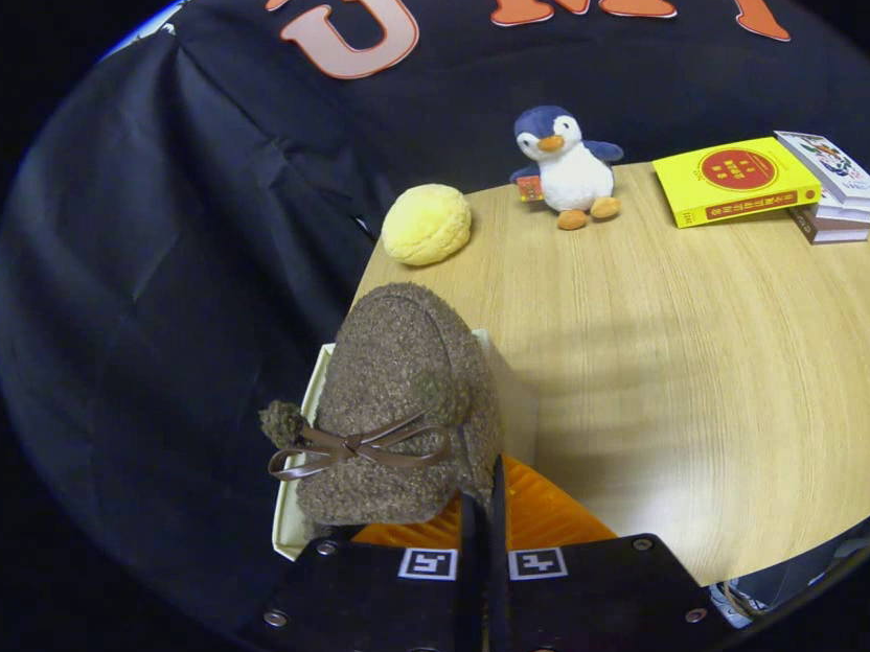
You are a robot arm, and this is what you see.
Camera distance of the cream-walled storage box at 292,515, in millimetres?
approx. 236 millimetres
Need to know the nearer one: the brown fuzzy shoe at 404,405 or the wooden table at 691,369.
the brown fuzzy shoe
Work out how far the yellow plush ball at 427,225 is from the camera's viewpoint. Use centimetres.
approx. 52.9 centimetres
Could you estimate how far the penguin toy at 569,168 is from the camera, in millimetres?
approx. 465 millimetres
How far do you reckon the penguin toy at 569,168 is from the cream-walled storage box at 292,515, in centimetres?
approx. 61.4 centimetres
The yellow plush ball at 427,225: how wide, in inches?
approx. 5.9 inches
